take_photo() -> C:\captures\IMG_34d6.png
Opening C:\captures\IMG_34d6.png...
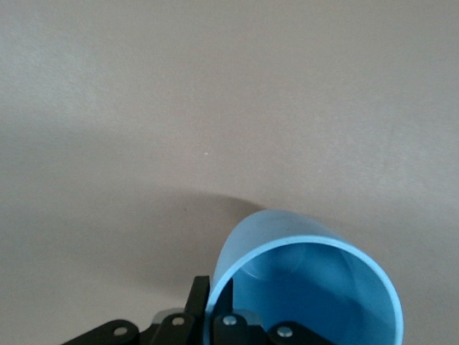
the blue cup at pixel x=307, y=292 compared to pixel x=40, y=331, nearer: the blue cup at pixel x=307, y=292
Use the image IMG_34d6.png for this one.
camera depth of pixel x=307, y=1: 23 centimetres
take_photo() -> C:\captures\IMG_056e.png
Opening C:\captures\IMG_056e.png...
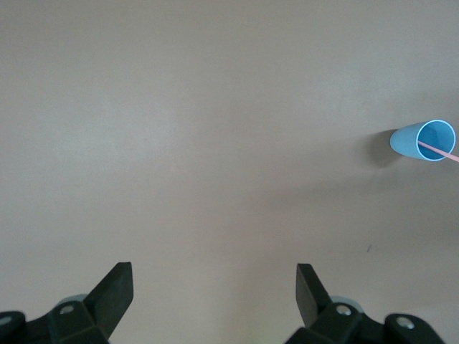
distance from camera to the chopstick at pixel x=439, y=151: 51 centimetres
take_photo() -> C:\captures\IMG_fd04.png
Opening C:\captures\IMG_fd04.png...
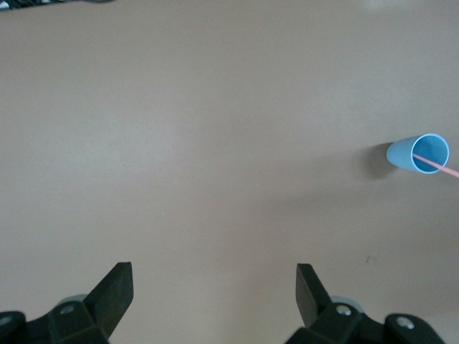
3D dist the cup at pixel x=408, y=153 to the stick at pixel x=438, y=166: 5 centimetres
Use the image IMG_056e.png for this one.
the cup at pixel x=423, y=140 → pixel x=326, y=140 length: 20 centimetres
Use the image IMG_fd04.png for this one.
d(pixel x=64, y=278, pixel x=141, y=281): 18 centimetres
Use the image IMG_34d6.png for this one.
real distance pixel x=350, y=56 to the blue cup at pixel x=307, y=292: 16 centimetres
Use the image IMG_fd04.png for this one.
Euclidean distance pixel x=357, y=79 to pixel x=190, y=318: 68 centimetres
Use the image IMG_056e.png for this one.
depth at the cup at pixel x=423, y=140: 59 centimetres
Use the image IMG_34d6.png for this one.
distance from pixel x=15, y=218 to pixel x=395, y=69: 29 centimetres
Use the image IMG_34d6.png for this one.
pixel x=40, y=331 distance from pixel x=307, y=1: 30 centimetres
